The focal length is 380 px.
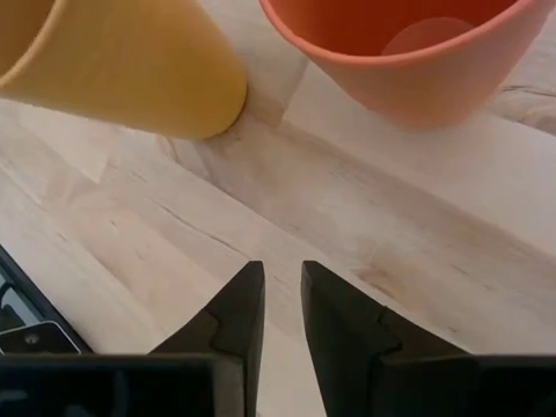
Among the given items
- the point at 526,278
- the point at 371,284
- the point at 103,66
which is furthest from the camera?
the point at 371,284

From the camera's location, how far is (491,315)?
0.537ft

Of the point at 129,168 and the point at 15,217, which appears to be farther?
the point at 15,217

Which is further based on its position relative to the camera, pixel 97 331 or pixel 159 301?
pixel 97 331

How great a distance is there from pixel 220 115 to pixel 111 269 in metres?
0.138

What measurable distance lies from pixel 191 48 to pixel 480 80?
11.2cm

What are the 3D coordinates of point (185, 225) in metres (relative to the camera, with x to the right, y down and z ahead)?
(-0.058, 0.011, 0.232)

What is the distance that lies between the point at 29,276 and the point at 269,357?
22.4cm

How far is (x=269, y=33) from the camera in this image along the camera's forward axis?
0.219 meters

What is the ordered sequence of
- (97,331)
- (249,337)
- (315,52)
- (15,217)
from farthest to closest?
(15,217), (97,331), (315,52), (249,337)

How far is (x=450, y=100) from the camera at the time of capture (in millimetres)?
124

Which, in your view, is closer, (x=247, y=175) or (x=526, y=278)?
(x=526, y=278)

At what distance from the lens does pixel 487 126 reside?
0.170 meters

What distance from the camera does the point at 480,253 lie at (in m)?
0.167

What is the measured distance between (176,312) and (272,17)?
186mm

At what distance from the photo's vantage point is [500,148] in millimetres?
167

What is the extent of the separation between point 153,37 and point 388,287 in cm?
14.8

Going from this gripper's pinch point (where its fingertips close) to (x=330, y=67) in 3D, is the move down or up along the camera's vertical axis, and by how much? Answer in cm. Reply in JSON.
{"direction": "up", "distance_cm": 5.6}

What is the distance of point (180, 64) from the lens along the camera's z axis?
0.510 ft

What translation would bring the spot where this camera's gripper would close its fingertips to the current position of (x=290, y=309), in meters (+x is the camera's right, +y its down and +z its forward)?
(0.004, 0.035, 0.090)

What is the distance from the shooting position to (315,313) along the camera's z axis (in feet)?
0.293

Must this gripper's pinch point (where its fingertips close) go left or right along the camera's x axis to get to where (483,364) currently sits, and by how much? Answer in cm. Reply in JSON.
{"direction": "right", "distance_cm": 1.8}

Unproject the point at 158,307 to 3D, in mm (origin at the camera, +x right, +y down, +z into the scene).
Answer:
(-78, 64, 237)

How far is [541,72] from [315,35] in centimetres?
10.3

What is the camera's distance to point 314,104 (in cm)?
20.4

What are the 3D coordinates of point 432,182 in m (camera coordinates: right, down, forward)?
(0.070, -0.012, 0.177)

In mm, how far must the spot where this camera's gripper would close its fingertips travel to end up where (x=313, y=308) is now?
20
